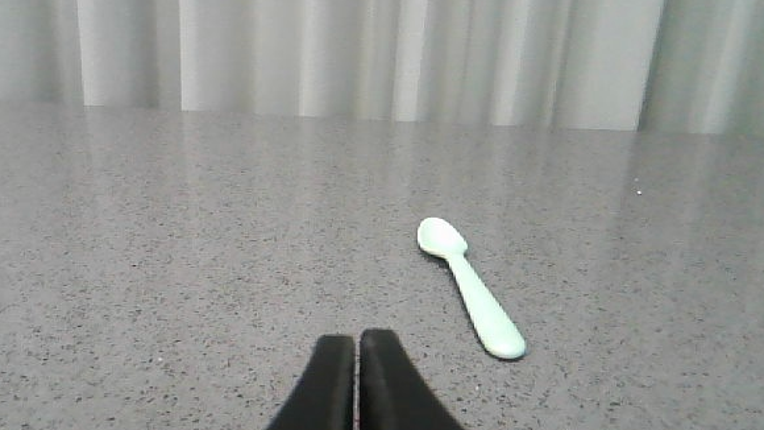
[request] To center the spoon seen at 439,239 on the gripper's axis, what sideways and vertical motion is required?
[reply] 6.4 centimetres to the right / 11.0 centimetres down.
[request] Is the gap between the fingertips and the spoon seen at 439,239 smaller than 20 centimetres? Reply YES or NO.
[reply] NO.
